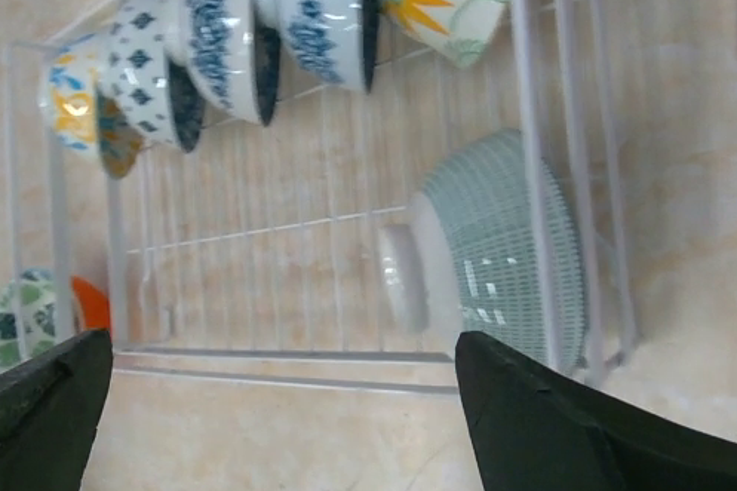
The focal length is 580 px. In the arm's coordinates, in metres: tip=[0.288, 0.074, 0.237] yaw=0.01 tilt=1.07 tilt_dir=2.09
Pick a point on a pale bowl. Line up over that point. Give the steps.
Pale bowl: at (500, 255)
Where the gripper would land: (454, 307)
Offset right in the picture: about 0.018 m
Offset up in the picture: about 0.020 m
Picture right, in the arm's axes = (cos(yaw), sin(yaw)) = (cos(0.01), sin(0.01)) = (1.000, 0.010)
Picture up, in the arm's axes = (-sin(yaw), cos(yaw)) = (-0.010, 1.000)
Move = offset right * picture right + offset up * picture up = 0.018 * (1.000, 0.010) + 0.020 * (-0.010, 1.000) = (0.018, 0.020) m
New position = tip + move = (0.288, 0.074) + (0.018, 0.020) = (0.306, 0.094) m
Distance to move = sqrt(0.018^2 + 0.020^2) = 0.027 m
Already lined up (within 0.02 m)? 0.027 >= 0.02, so no
